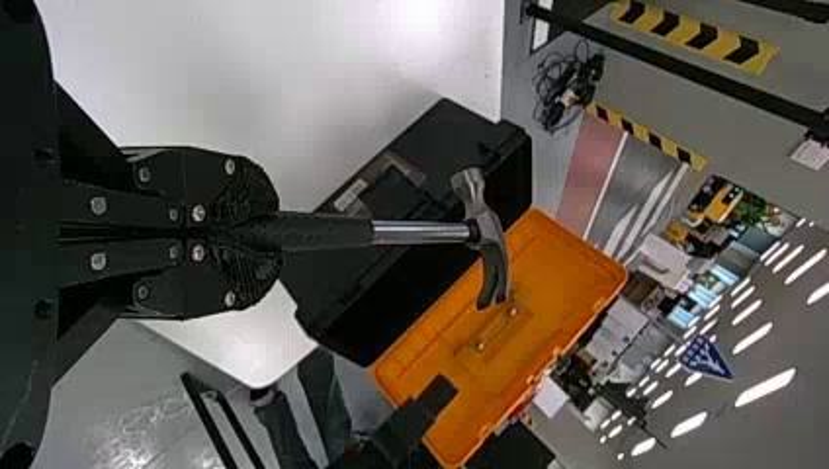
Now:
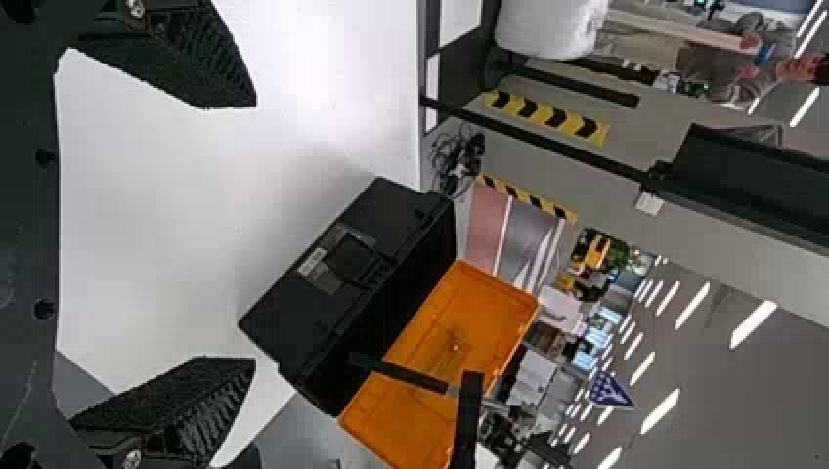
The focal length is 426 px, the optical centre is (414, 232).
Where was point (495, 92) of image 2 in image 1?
[626, 2]
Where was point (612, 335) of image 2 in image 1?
[722, 296]
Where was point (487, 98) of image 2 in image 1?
[615, 10]
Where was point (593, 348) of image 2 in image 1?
[695, 307]
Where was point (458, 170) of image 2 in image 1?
[566, 98]
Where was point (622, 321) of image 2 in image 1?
[738, 283]
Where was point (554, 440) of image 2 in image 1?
[632, 390]
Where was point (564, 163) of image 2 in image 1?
[701, 95]
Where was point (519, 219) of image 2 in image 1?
[632, 159]
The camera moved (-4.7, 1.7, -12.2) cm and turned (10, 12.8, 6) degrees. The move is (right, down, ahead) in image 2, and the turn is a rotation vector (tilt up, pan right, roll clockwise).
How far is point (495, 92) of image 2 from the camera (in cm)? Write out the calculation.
In image 1: (626, 2)
Lens distortion: small
Corrected for the turn = (626, 2) rotated by (-10, -12.8, -6) degrees = (489, 90)
Shift in x = 489 - 495 = -6 px, too small to triangulate
Depth by eye ~ 273.1 cm
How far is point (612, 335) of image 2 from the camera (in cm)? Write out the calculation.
In image 1: (722, 296)
Lens distortion: small
Corrected for the turn = (722, 296) rotated by (-10, -12.8, -6) degrees = (611, 336)
Shift in x = 611 - 612 = -1 px, too small to triangulate
Depth by eye ~ 1117.2 cm
